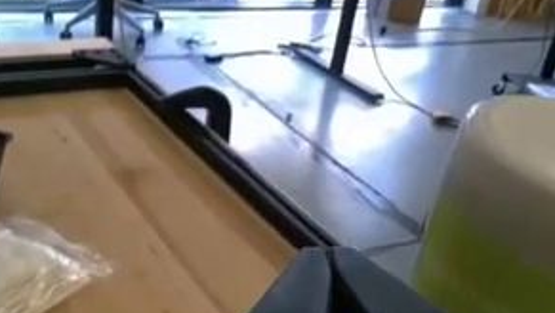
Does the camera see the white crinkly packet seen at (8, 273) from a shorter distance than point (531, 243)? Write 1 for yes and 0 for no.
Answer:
0
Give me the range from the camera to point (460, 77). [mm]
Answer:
Approximately 3819 mm
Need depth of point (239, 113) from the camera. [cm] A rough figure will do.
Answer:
Approximately 283 cm
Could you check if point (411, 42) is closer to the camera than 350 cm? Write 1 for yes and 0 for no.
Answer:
0
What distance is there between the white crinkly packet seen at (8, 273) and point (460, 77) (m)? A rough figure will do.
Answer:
Approximately 3.71 m
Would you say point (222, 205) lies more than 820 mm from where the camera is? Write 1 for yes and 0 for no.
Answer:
0
